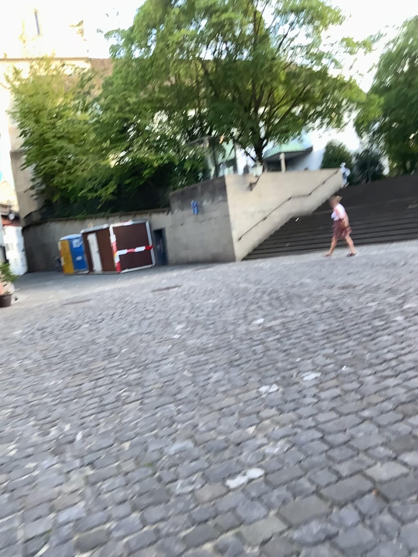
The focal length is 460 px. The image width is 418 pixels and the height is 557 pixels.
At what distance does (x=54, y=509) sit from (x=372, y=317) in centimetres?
368

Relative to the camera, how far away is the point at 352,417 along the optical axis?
2.72 meters

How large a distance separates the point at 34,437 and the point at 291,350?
2.26m

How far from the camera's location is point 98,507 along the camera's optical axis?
2.25m

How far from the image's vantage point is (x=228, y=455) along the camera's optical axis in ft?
8.35

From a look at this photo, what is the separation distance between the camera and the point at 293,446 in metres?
2.51

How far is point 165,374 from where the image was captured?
163 inches

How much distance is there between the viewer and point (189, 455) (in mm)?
2617

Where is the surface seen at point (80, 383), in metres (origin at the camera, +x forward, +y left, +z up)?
(4.29, 1.18, -1.02)

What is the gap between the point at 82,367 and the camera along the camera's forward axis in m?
4.80

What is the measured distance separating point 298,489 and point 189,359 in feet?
8.13

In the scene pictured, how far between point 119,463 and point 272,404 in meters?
1.05

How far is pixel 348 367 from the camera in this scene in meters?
3.55

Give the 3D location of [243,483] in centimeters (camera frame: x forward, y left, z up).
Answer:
(225, -17, -102)

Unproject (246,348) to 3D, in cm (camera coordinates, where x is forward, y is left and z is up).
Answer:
(457, -37, -75)

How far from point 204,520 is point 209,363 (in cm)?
227

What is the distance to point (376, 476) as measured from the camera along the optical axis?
2.12 metres
